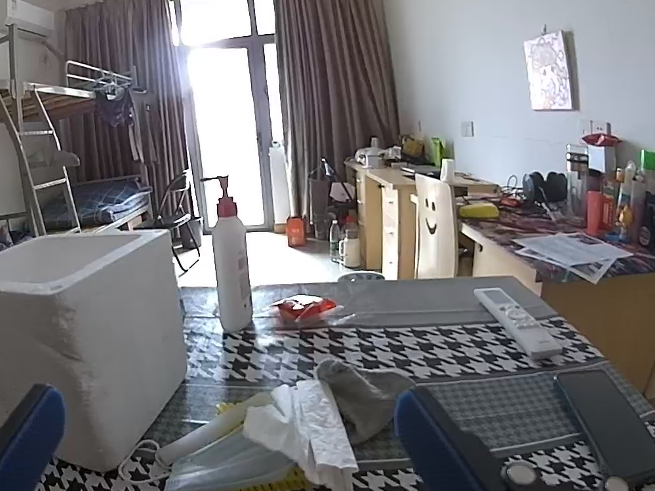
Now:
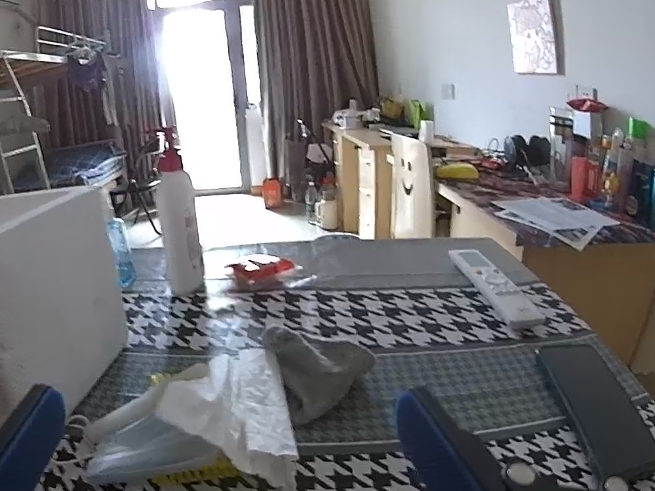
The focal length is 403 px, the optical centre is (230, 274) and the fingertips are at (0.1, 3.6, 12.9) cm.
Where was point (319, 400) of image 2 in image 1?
[370, 423]
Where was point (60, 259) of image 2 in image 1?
[140, 297]
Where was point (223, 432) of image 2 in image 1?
[297, 449]
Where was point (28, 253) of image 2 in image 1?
[116, 291]
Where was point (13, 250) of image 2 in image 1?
[105, 287]
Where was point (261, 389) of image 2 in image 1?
[321, 414]
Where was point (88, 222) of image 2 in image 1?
[161, 263]
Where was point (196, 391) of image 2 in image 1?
[271, 414]
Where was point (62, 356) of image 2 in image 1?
[136, 386]
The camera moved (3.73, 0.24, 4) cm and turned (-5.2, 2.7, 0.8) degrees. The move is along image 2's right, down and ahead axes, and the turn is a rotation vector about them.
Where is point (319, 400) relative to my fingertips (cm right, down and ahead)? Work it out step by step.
Same point in image 1: (370, 423)
Lens distortion: too large to triangulate
Depth by eye ≈ 27.5 cm
Right of the camera ≈ 6.4 cm
Down from the camera ≈ 9.1 cm
From the fingertips = (right, down, depth) − fingertips = (6.4, 9.1, 27.5) − (0.1, 3.6, 12.9) = (6.3, 5.5, 14.6) cm
Between the fingers? no
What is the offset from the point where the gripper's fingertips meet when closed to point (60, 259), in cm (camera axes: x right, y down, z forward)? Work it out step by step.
Same point in image 1: (140, 297)
Lens distortion: too large to triangulate
Depth by eye ≈ 28.6 cm
Right of the camera ≈ -12.8 cm
Down from the camera ≈ -1.1 cm
From the fingertips = (right, down, depth) − fingertips = (-12.8, -1.1, 28.6) − (0.1, 3.6, 12.9) = (-12.9, -4.7, 15.7) cm
Between the fingers? no
